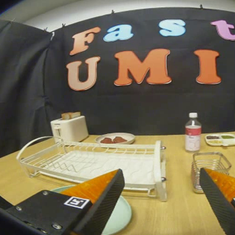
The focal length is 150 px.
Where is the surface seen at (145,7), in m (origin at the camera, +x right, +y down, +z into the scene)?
(0.128, -0.920, 0.809)

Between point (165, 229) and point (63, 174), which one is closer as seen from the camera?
point (165, 229)

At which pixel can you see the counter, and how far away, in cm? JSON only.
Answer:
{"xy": [180, 219], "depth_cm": 19.9}

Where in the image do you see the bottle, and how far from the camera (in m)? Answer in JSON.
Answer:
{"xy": [193, 132], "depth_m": 0.484}

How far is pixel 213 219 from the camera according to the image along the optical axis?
167 mm

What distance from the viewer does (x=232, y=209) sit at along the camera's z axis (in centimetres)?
5.0

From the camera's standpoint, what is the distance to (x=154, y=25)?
0.78 metres

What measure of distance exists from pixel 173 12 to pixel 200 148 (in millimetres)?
983

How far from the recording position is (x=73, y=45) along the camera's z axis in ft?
3.33

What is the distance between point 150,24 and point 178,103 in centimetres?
62.9

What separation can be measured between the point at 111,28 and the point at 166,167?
1.02 meters

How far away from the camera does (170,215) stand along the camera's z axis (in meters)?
0.22

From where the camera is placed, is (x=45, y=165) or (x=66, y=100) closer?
(x=45, y=165)

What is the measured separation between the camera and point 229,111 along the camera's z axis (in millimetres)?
682

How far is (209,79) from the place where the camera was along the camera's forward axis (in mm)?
706

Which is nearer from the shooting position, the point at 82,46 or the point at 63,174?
the point at 63,174

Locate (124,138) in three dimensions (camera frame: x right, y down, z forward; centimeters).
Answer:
(3.7, 13.1, 81.0)

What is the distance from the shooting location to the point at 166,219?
8.32 inches

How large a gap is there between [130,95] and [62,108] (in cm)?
53.1
